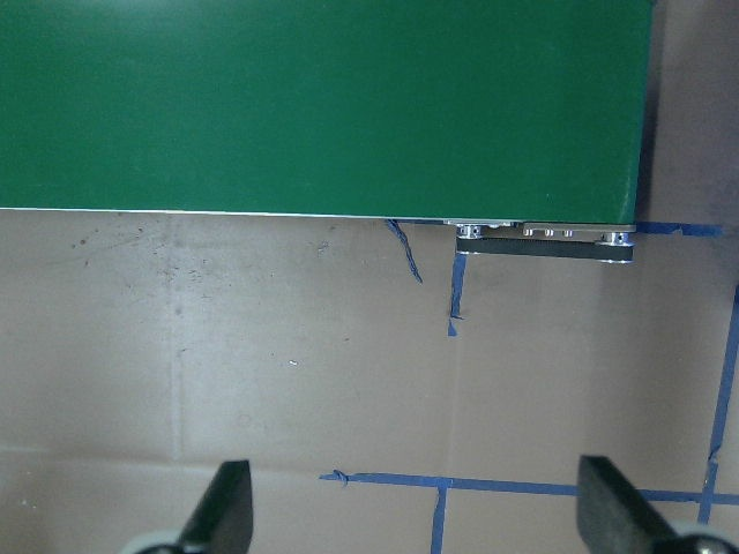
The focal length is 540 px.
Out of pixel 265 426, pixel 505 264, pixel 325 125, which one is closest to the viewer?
pixel 325 125

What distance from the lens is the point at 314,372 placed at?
1.573ft

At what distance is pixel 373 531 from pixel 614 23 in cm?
46.0

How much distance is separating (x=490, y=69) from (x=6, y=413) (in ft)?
1.71

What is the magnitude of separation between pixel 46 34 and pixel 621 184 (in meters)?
0.42

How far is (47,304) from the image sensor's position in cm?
48.2

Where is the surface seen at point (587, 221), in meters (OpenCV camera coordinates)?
(0.151, -0.039, 0.378)

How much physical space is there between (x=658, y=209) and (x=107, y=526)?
576 millimetres

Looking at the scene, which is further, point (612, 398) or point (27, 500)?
point (27, 500)

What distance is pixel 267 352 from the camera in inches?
18.86

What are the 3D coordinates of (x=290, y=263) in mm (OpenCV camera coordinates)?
(-71, -12, 466)

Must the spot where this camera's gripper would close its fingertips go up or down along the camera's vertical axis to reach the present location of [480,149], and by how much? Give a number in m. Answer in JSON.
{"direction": "up", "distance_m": 0.147}

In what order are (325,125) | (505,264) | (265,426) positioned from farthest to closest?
(265,426)
(505,264)
(325,125)

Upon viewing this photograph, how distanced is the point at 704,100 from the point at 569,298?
0.19 metres

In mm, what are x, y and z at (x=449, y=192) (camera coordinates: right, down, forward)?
(55, -60, 381)

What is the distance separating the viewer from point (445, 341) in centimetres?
47.0

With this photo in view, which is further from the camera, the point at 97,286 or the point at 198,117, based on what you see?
the point at 97,286

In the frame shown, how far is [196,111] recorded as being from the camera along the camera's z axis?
38.1 cm

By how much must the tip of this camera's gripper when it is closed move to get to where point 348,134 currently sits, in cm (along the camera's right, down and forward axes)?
(-2.9, -15.8, 21.8)

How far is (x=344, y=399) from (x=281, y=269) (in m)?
0.13

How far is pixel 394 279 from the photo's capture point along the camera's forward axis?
0.46 meters

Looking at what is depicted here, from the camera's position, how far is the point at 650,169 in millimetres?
438

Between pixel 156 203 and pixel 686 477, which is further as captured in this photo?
pixel 686 477

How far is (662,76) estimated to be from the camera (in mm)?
427

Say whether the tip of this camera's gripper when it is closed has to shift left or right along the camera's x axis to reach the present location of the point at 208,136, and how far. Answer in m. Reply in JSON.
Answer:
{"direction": "left", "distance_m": 0.128}

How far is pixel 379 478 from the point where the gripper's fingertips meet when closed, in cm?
35.5

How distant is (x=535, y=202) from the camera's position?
37.9 centimetres
